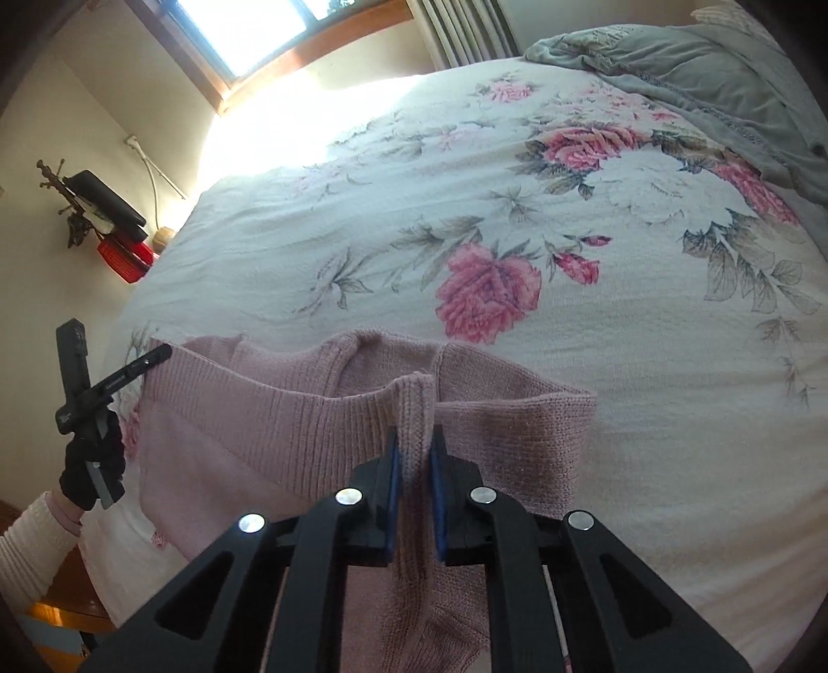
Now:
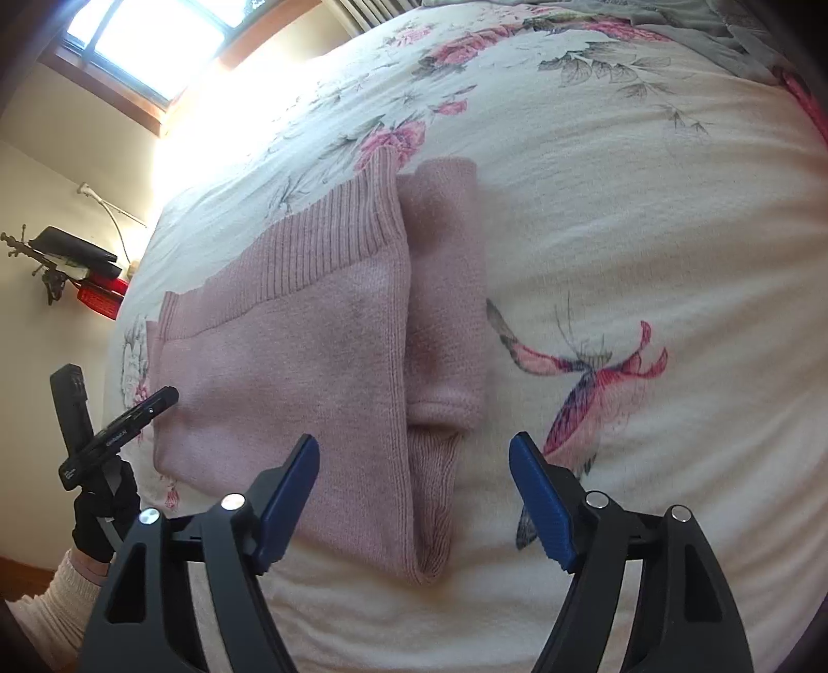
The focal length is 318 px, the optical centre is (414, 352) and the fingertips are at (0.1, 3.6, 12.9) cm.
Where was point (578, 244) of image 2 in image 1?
[656, 528]
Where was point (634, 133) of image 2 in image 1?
[753, 401]
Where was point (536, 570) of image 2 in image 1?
out of view
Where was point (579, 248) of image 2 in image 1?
[655, 533]
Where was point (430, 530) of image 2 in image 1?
out of view
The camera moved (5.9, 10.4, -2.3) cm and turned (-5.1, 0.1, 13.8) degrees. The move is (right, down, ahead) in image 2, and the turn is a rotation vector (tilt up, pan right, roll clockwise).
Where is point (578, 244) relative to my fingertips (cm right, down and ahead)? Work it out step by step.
Same point in image 1: (656, 528)
Lens distortion: too large to triangulate
Estimated depth ~ 13.9 cm
Right of the camera ~ 8.3 cm
Down from the camera ~ -5.5 cm
From the fingertips = (right, down, depth) - fingertips = (8.3, -5.5, 13.9) - (0.1, 3.6, 12.9) = (8.2, -9.1, 1.0) cm
Between the fingers? no
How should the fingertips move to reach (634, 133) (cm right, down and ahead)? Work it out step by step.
Same point in image 1: (753, 401)
Lens distortion: too large to triangulate
Estimated depth ~ 12.0 cm
Right of the camera ~ 13.1 cm
Down from the camera ~ -13.0 cm
From the fingertips = (right, down, depth) - fingertips = (13.1, -13.0, 12.0) - (0.1, 3.6, 12.9) = (13.0, -16.6, -0.9) cm
Between the fingers? no
